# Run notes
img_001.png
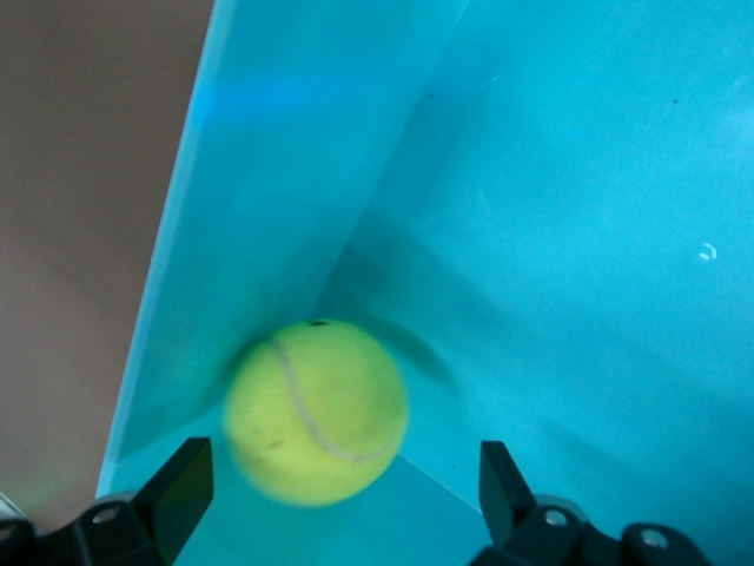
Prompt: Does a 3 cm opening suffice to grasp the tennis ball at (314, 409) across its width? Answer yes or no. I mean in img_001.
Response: no

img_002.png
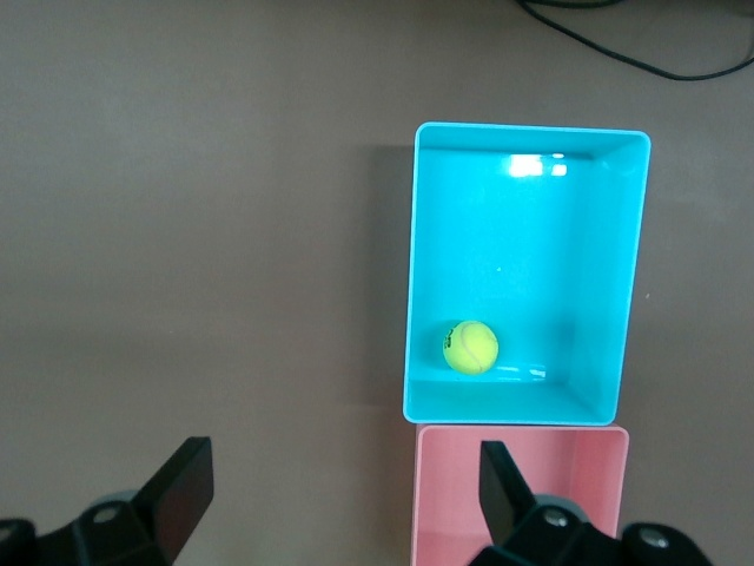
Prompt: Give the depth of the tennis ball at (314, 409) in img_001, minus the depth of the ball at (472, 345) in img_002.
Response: -37.5 cm

